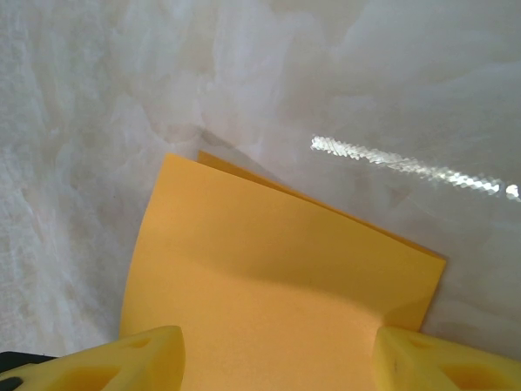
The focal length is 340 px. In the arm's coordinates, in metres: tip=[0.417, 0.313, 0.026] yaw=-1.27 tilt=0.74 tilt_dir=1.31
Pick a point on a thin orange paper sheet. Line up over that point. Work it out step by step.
Thin orange paper sheet: at (280, 287)
Where the gripper would land: (307, 326)
Gap right in the picture ≈ -0.010 m
Gap up in the picture ≈ 0.011 m
Picture right, in the arm's axes = (cos(yaw), sin(yaw)) = (cos(-1.27), sin(-1.27)) = (0.296, -0.955)
Picture up, in the arm's axes = (-sin(yaw), cos(yaw)) = (0.955, 0.296)
Move = gap right × picture right + gap up × picture up = -0.010 × (0.296, -0.955) + 0.011 × (0.955, 0.296) = (0.008, 0.013) m
Target = tip + move = (0.417, 0.313) + (0.008, 0.013) = (0.425, 0.326) m
Distance to move = √(0.008² + 0.013²) = 0.015 m
Already lined up (within 0.02 m)? 0.015 < 0.02, so yes
